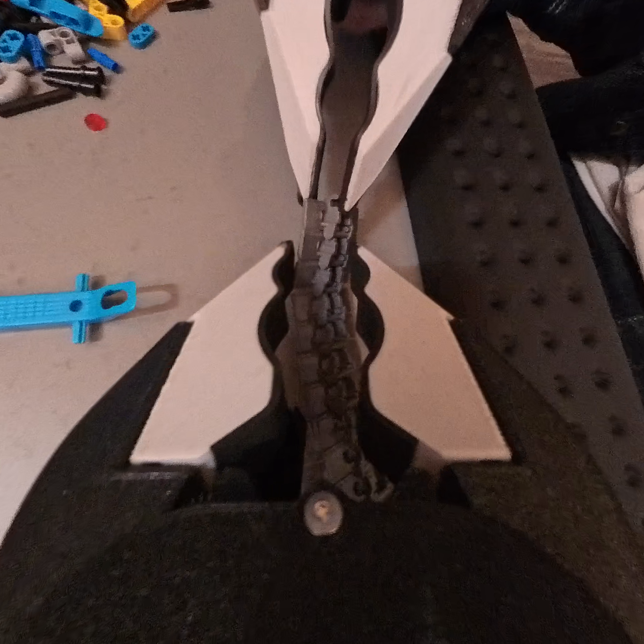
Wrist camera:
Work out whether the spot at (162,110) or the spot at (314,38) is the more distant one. the spot at (162,110)
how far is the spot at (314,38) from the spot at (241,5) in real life 0.138 meters
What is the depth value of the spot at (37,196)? 0.153 meters
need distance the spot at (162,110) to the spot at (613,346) 0.260 meters
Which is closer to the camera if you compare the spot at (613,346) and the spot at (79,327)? the spot at (79,327)
